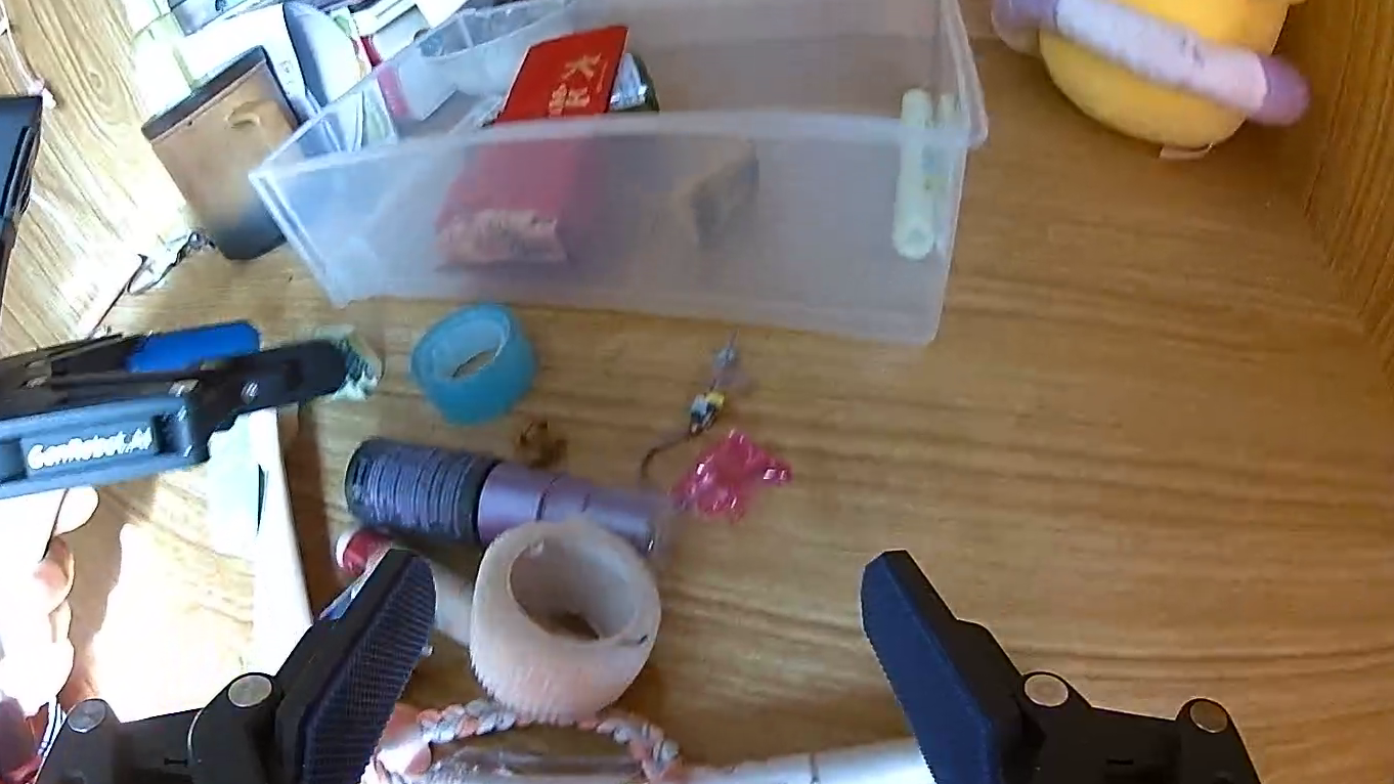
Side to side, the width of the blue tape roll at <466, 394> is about 0.036 meters.
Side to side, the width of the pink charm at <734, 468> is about 0.025 meters.
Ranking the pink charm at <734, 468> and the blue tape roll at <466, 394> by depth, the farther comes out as the blue tape roll.
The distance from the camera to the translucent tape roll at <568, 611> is 0.132 meters.
